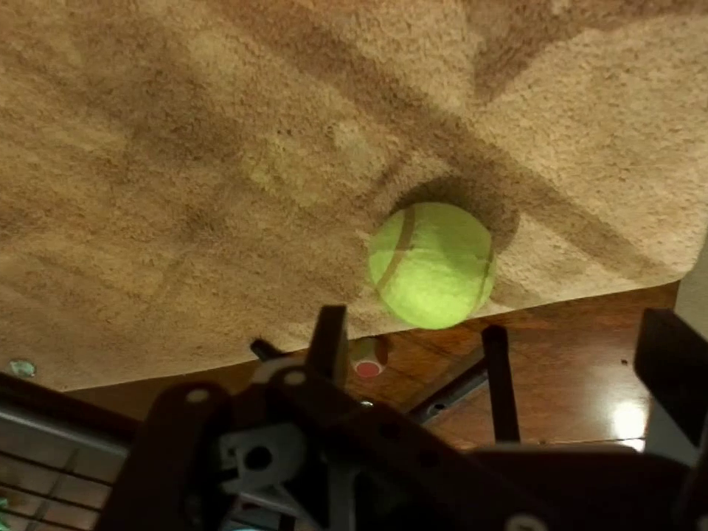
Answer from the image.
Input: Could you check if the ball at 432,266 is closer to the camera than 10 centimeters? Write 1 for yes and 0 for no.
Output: 0
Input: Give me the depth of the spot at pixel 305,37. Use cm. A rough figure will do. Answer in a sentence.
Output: From the viewpoint of this photo, the spot at pixel 305,37 is 23 centimeters away.
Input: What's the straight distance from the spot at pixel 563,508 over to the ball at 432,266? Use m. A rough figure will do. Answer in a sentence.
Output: The vector from the spot at pixel 563,508 to the ball at 432,266 has a length of 0.16 meters.
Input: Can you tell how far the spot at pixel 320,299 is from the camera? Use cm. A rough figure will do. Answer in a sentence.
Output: Along the camera's viewing axis, the spot at pixel 320,299 is 34 centimeters out.
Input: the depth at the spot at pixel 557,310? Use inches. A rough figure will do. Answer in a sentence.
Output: From where the picture was taken, the spot at pixel 557,310 is about 13 inches away.
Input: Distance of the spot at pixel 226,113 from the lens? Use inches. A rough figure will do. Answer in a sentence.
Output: Measured from the camera, the spot at pixel 226,113 is 10 inches away.
